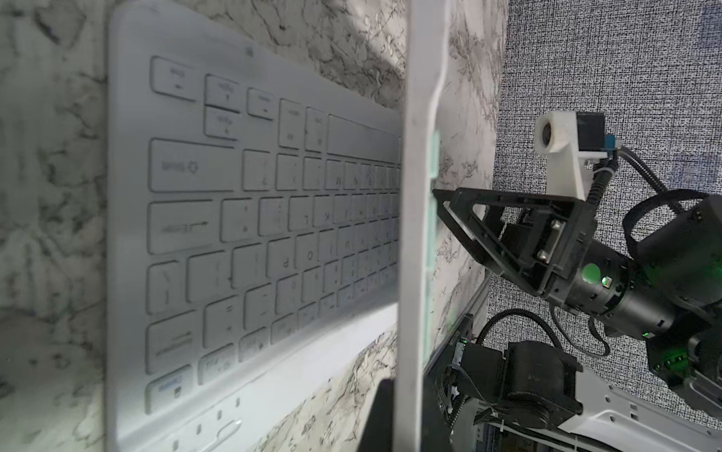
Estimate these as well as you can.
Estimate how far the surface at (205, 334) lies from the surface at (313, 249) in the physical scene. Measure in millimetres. 62 millimeters.
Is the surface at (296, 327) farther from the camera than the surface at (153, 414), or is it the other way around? The surface at (296, 327).
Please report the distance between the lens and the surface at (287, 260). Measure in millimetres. 163 millimeters.
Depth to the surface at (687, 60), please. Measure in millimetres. 519 millimeters.
